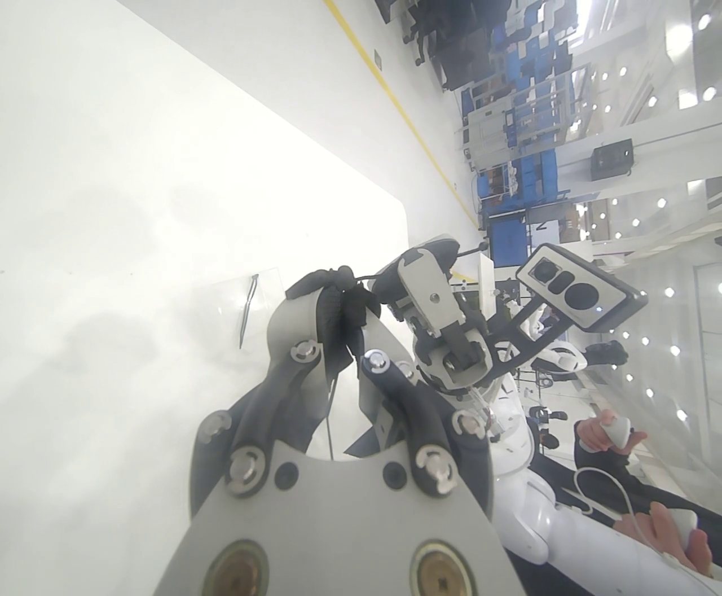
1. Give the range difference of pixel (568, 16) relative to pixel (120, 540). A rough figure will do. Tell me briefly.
Depth-wise, pixel (568, 16) exceeds pixel (120, 540) by 3.9 metres.
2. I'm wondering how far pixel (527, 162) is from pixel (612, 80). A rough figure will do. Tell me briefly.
Going straight from pixel (612, 80) to pixel (527, 162) covers 2.0 metres.
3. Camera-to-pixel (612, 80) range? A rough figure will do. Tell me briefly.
The range from the camera to pixel (612, 80) is 4.9 metres.
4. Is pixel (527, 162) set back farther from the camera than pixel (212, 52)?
yes
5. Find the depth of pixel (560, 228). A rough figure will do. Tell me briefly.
Measured from the camera, pixel (560, 228) is 6.2 metres away.
